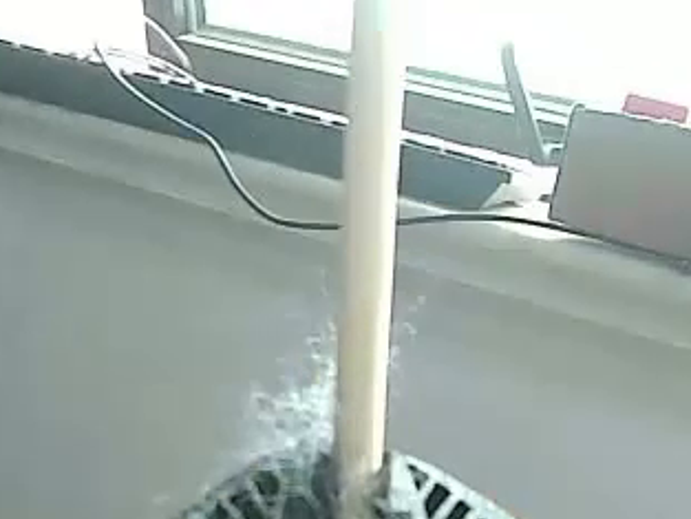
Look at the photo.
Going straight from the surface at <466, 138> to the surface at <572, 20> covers 13 cm.
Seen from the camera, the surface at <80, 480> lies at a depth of 57 cm.
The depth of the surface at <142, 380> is 54 cm.
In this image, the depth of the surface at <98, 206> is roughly 55 cm.
